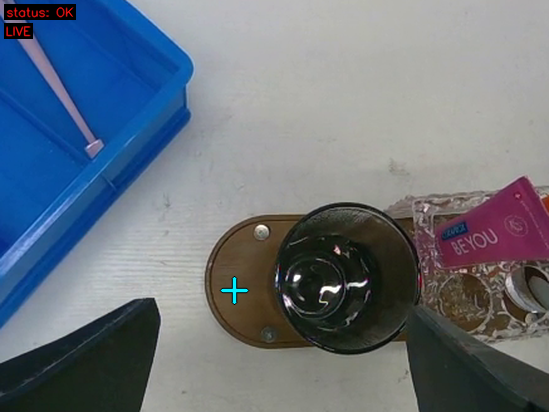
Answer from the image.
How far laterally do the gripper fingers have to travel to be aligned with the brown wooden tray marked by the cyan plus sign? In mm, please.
Left 42 millimeters

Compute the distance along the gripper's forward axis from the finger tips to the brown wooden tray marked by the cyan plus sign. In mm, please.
130 millimeters

